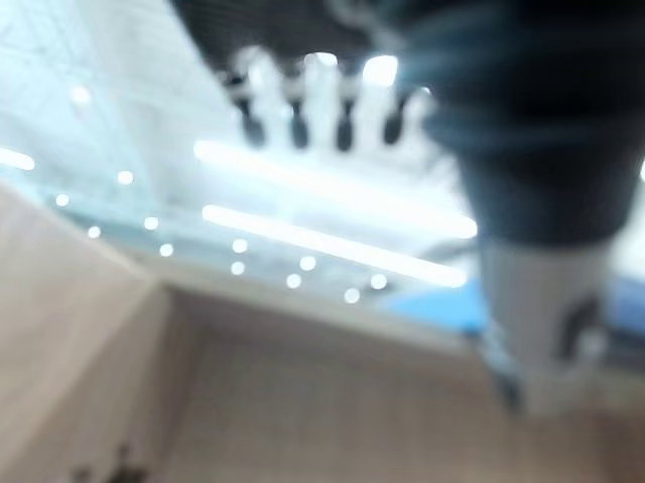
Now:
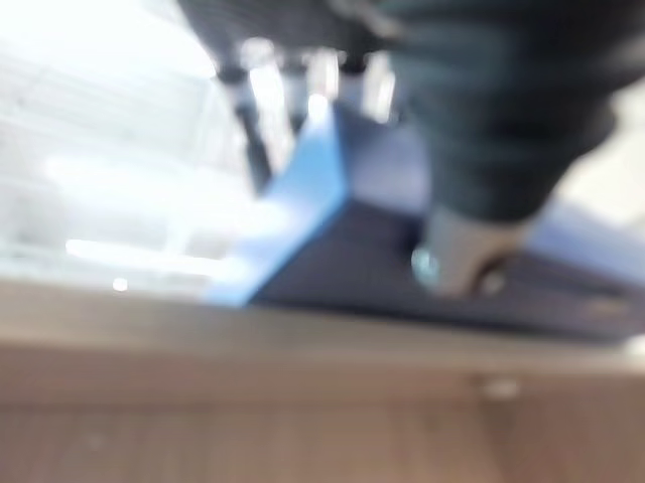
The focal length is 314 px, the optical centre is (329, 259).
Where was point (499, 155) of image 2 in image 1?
on the gripper
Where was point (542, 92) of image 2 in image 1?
on the gripper
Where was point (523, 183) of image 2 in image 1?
on the gripper
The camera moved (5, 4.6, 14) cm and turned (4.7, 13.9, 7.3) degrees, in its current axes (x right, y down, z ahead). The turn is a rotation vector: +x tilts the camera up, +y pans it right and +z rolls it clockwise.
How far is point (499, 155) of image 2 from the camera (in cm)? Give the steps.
In image 1: it moves with the camera, so can't triangulate
Estimated depth ≈ 6.0 cm
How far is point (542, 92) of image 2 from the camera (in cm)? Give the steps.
In image 1: it moves with the camera, so can't triangulate
Estimated depth ≈ 5.0 cm
